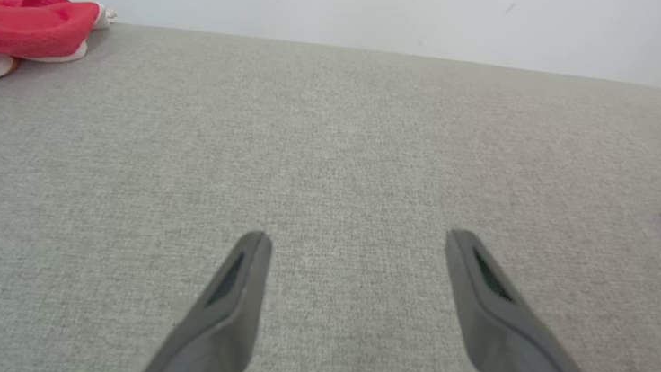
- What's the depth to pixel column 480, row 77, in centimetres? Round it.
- Approx. 37 cm.
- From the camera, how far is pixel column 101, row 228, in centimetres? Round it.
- Approx. 19 cm.
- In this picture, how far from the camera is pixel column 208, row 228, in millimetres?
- Approx. 198 mm.
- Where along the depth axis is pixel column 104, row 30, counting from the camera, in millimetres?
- Approx. 373 mm.
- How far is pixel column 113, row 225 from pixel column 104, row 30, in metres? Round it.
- Approx. 0.25 m.
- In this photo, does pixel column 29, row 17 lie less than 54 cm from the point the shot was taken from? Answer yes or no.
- Yes.
